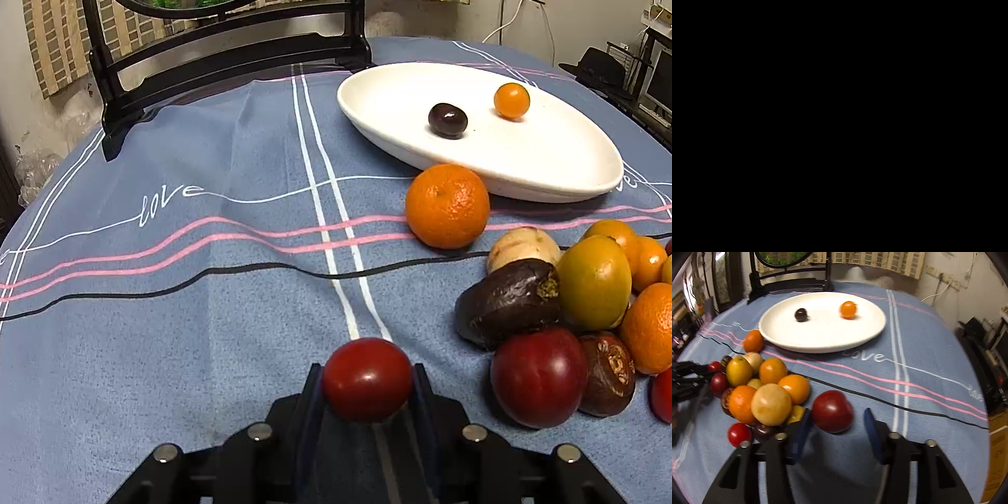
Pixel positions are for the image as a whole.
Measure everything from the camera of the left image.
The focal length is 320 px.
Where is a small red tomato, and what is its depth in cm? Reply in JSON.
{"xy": [361, 392], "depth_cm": 10.0}
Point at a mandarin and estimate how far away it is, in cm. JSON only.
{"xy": [447, 206], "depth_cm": 14.5}
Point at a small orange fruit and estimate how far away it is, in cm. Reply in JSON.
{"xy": [511, 100], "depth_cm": 24.3}
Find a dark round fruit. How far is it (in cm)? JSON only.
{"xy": [447, 121], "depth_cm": 21.6}
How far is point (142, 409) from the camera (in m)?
0.112
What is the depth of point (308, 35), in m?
0.312
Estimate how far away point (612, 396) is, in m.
0.098
